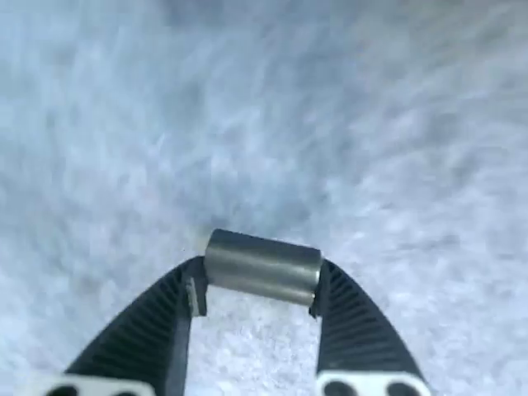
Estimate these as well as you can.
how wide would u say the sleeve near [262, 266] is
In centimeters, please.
I'd estimate 1.8 centimeters.

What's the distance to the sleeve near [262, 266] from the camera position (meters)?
Roughly 0.114 meters from the viewpoint.

